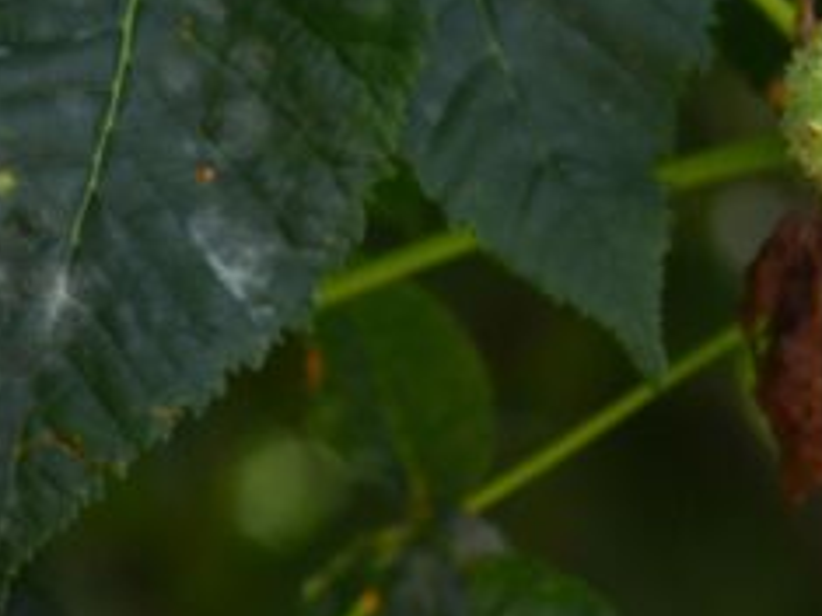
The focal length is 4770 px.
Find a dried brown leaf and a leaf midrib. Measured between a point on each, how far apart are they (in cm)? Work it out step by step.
Dried brown leaf: at (809, 348), depth ≈ 80.1 cm
Leaf midrib: at (134, 5), depth ≈ 74.4 cm
Gap in the image plane ≈ 11.8 cm
Depth gap = 80.1 − 74.4 = 5.7 cm
Straight-line distance = √(gap in the image plane² + depth gap²) = √(11.8² + 5.7²) = 13.1 cm
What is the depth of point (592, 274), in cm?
75.4
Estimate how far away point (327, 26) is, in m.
0.753
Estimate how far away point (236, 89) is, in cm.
74.5
